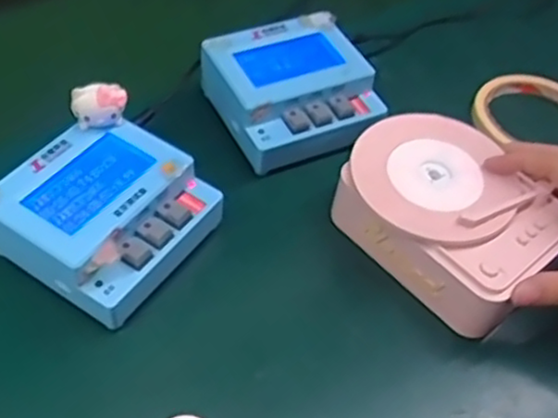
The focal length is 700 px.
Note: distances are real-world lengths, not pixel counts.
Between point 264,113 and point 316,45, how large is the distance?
7.8 centimetres

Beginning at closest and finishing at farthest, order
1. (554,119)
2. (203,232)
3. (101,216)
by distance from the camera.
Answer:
1. (101,216)
2. (203,232)
3. (554,119)

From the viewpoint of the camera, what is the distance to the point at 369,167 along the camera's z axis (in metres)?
0.416

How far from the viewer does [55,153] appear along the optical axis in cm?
40.7

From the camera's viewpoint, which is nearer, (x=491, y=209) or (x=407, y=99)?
(x=491, y=209)

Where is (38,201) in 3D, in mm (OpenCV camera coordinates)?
(-134, -4, 390)

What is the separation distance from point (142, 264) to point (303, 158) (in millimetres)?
141

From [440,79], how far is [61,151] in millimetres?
300

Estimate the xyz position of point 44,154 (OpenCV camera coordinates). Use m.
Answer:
(-0.136, -0.031, 0.405)

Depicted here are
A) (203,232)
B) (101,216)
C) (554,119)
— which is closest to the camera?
(101,216)

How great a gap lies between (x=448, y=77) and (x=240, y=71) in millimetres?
179

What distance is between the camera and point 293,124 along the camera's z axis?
0.465m

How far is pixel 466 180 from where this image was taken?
1.375ft

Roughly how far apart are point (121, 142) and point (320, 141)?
0.132 meters

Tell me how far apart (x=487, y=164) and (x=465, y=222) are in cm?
5.2

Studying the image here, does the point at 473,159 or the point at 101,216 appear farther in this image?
the point at 473,159

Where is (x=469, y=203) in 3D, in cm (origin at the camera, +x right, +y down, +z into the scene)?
(11.1, -0.3, 40.4)

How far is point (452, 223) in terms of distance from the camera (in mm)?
392

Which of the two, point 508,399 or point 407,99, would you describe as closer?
point 508,399

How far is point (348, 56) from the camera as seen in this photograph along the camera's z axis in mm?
494

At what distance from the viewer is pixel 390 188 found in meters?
0.409

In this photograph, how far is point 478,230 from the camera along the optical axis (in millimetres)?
392

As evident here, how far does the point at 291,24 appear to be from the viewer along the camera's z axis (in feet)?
1.670
